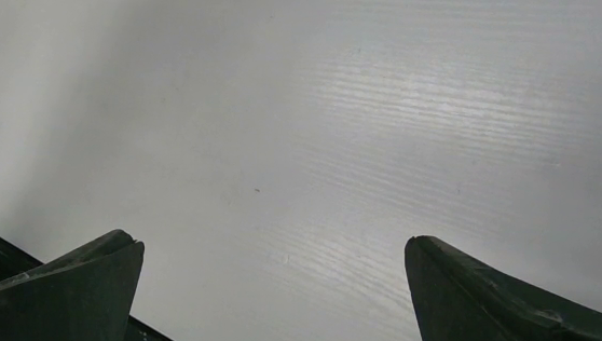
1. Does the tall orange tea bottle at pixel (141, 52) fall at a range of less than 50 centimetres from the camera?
I can't answer that: there isn't a tall orange tea bottle in the photo.
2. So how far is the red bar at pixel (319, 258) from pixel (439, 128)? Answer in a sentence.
I can't tell, because I don't see any red bar.
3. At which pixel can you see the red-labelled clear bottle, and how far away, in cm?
I can't answer that: there isn't a red-labelled clear bottle in the photo.
4. Does pixel (168, 58) appear closer to the camera than pixel (584, 323) in this picture?
No.
5. For the table at pixel (365, 84) and pixel (441, 289), whose distance to the camera is larger? Answer in a sentence.
Depth comparison of the table at pixel (365, 84) and pixel (441, 289): the farther is the table at pixel (365, 84).
